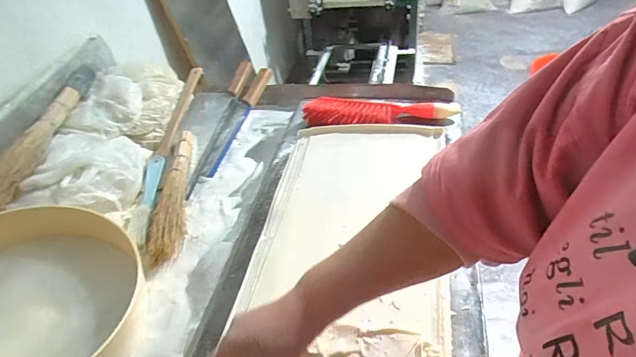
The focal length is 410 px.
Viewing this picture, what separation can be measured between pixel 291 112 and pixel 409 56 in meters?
1.81

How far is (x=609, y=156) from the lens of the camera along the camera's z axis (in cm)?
21.7

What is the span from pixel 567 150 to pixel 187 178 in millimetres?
694

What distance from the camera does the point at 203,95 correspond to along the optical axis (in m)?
1.02

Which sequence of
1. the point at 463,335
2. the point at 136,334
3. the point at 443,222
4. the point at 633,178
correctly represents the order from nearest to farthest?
the point at 633,178 → the point at 443,222 → the point at 463,335 → the point at 136,334

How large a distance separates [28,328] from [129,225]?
0.20m

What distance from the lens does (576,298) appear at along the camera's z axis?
209 millimetres

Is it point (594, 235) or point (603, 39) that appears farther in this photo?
point (603, 39)

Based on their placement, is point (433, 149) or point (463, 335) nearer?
point (463, 335)

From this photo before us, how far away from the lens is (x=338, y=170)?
0.65m

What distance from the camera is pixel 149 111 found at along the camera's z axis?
90.0cm

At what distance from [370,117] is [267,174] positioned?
9.92 inches

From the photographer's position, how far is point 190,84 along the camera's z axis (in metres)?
1.03

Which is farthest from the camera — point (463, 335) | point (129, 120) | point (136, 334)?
point (129, 120)

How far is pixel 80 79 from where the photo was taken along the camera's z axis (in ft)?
2.85

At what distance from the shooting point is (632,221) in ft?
0.62

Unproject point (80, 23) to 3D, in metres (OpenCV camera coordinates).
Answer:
(-0.601, -0.392, 1.025)

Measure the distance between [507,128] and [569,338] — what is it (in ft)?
0.50

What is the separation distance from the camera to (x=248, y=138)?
93.4 centimetres

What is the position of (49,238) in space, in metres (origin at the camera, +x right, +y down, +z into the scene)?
(-0.426, 0.095, 0.643)

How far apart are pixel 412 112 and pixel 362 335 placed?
0.58m

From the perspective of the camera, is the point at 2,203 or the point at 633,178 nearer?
the point at 633,178

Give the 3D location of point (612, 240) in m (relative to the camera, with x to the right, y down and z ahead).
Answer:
(0.143, 0.030, 0.198)
